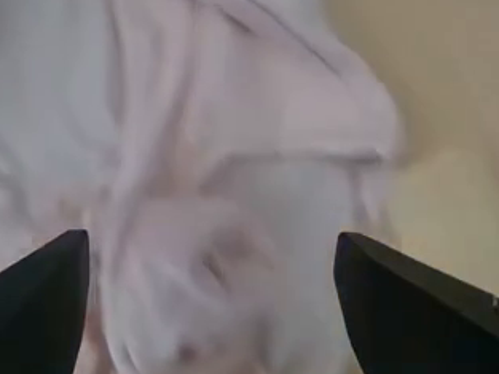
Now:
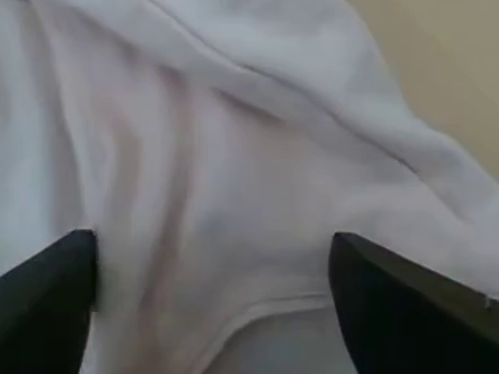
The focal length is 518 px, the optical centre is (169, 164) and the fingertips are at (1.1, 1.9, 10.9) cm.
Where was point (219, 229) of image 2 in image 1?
[220, 97]
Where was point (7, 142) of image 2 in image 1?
[77, 34]
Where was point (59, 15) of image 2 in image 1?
out of view
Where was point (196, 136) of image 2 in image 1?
[202, 36]
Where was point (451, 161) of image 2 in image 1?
[355, 67]
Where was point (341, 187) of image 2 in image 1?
[290, 78]
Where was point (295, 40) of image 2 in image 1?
out of view
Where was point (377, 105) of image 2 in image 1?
[310, 24]
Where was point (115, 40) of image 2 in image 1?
out of view
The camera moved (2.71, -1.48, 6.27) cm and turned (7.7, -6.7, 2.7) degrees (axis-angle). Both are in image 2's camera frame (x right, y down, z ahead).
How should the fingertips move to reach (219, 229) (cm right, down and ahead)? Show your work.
Same point in image 1: (220, 97)
Lens distortion: small
Without the rotation = (220, 97) rotated by (-7.7, 6.7, -2.7) degrees = (280, 163)
Shift in y = 163 - 229 = -66 px
Pixels from centre = 163 - 164 = -1 px
Depth = (focal length × move down - pixels from centre × move ahead) / shift = (518 × (-1.48) - (-1) × 6.27) / (-66) = (-766.64 - (-6.27)) / (-66) = -760.37 / (-66) = 11.5 cm
Right of the camera = (x - centre x) × depth / focal length = (219 - 169) × 11.5 / 518 = 1.1 cm
Down from the camera = (y - centre y) × depth / focal length = (229 - 164) × 11.5 / 518 = 1.4 cm
From the fingertips = (right, down, depth) - fingertips = (1.1, 1.4, 11.5) - (1.1, 1.9, 10.9) = (0.0, -0.5, 0.6) cm
Would the fingertips close on that exact spot? maybe
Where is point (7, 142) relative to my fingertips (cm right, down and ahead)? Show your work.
Same point in image 1: (77, 34)
Lens distortion: small
Without the rotation = (77, 34) rotated by (-7.7, 6.7, -2.7) degrees = (136, 110)
Shift in x = 136 - 7 = 129 px
Pixels from centre = 136 - 169 = -33 px
Depth = (focal length × move right - pixels from centre × move ahead) / shift = (518 × 2.71 - (-33) × 6.27) / 129 = (1403.78 - (-206.91)) / 129 = 1610.69 / 129 = 12.5 cm
Right of the camera = (x - centre x) × depth / focal length = (7 - 169) × 12.5 / 518 = -3.9 cm
Down from the camera = (y - centre y) × depth / focal length = (142 - 164) × 12.5 / 518 = -0.5 cm
From the fingertips = (right, down, depth) - fingertips = (-3.9, -0.5, 12.5) - (1.1, 1.9, 10.9) = (-5.0, -2.4, 1.6) cm
Would the fingertips close on that exact spot? no
